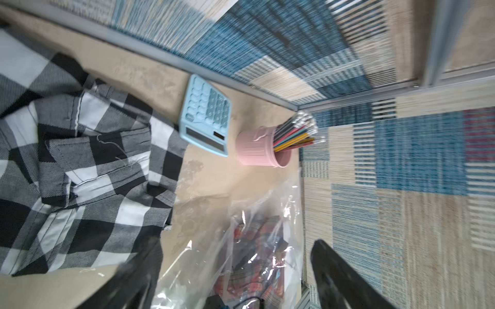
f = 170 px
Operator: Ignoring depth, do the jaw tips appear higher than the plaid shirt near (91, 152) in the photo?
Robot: no
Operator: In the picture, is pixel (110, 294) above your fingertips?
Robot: no
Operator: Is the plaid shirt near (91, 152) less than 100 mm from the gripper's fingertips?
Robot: no
